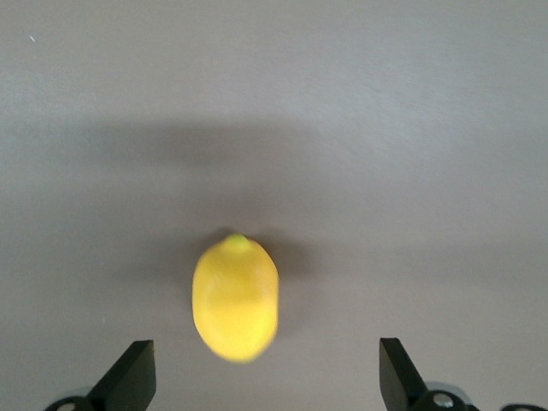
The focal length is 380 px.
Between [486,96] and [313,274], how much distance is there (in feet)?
0.596

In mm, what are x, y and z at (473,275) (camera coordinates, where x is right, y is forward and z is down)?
(157, 291, 55)

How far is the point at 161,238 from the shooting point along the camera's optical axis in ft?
0.972

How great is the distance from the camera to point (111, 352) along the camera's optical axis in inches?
12.54

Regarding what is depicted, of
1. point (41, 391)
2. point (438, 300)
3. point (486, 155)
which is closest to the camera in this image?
point (486, 155)

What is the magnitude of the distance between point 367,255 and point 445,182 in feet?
0.262

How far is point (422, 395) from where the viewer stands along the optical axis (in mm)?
109

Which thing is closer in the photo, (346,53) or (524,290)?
(346,53)

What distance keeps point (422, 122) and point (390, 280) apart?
4.81 inches

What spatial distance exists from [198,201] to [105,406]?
186 mm

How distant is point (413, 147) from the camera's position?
0.898 ft

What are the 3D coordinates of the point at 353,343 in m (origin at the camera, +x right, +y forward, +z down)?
(0.065, 0.307, 0.113)

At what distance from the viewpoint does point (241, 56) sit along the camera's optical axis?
0.267 m

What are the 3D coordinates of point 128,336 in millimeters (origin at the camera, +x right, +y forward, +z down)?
(-118, 315, 107)

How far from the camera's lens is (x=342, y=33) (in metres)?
0.260

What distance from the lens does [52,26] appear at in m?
0.269

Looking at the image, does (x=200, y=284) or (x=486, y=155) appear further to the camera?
(x=486, y=155)

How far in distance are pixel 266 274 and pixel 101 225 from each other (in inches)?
5.34

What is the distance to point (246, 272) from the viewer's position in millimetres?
252

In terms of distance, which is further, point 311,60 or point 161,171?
point 161,171

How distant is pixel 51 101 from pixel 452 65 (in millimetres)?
286

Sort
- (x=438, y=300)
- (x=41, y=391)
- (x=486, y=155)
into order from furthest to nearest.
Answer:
1. (x=41, y=391)
2. (x=438, y=300)
3. (x=486, y=155)

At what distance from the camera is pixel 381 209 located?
0.284m
